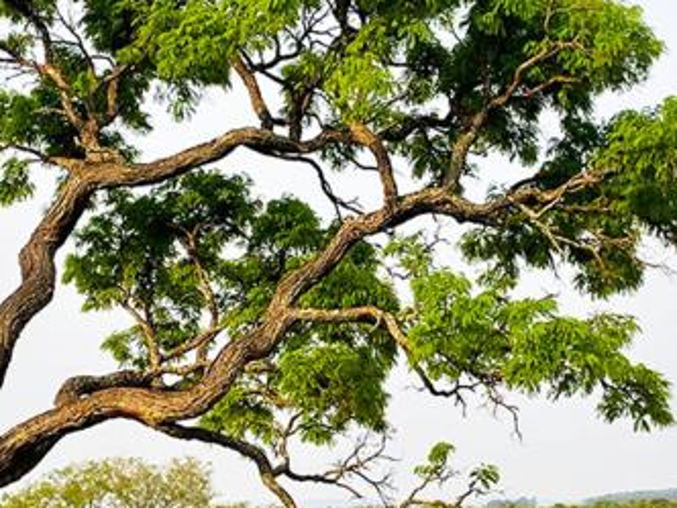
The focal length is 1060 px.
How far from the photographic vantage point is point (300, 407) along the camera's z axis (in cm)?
1432

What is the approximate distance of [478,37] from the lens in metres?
13.9

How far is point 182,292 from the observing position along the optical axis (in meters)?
17.4

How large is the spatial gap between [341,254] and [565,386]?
163 inches

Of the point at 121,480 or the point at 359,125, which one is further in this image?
the point at 121,480

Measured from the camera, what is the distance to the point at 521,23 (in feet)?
44.7

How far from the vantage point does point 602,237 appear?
511 inches

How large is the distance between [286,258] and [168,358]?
2.34 metres

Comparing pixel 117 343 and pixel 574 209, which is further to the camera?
pixel 117 343

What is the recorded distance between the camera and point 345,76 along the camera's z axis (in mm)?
12117

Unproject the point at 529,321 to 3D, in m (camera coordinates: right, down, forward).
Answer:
(1.96, 0.69, 10.80)

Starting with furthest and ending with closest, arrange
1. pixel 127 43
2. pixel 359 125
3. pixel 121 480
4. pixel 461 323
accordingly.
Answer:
pixel 121 480
pixel 127 43
pixel 359 125
pixel 461 323

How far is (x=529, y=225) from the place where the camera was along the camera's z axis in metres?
14.8

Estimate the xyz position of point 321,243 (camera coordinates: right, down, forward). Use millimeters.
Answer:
(-258, -151, 15998)

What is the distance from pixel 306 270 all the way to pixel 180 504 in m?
39.4

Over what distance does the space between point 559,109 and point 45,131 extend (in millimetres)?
7981

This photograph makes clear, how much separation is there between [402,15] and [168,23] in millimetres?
3456

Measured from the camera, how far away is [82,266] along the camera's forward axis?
1684 centimetres

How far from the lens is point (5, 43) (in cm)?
1599

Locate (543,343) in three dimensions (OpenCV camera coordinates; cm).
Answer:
(206, 90, 1056)

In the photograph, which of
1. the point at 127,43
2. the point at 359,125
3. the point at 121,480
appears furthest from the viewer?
the point at 121,480

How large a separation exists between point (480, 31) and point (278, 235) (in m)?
4.55

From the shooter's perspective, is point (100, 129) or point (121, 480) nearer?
point (100, 129)
